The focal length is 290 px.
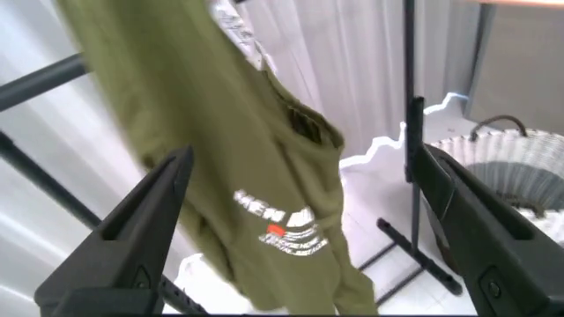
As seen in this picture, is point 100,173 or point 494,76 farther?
point 494,76

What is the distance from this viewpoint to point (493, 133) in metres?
0.91

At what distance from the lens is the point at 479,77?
1428mm

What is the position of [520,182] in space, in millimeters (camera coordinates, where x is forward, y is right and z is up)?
(990, 839, -81)

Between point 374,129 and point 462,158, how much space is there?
645mm

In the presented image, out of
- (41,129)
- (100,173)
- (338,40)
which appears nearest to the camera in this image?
(41,129)

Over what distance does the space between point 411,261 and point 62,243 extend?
1.37 m

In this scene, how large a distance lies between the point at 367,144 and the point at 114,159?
127.2 cm

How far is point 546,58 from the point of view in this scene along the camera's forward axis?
1.15 meters

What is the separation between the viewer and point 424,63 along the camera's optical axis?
1.48m

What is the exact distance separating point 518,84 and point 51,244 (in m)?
2.07

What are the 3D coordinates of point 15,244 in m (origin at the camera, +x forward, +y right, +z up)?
(1.018, -0.949, -0.304)

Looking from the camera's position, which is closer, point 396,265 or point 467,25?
point 396,265

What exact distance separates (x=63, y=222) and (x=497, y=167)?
1.59 metres

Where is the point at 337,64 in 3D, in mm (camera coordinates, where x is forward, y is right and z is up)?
(1288, 261, 428)

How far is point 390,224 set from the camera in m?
1.27

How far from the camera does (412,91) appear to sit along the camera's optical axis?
70.0cm

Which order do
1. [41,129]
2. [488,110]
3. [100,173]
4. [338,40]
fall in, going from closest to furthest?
1. [41,129]
2. [100,173]
3. [338,40]
4. [488,110]

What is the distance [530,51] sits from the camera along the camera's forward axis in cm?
118.3

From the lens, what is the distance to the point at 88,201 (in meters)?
1.05

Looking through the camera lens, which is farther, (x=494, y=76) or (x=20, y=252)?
(x=494, y=76)

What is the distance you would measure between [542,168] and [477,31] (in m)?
0.92

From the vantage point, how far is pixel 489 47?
1317 mm
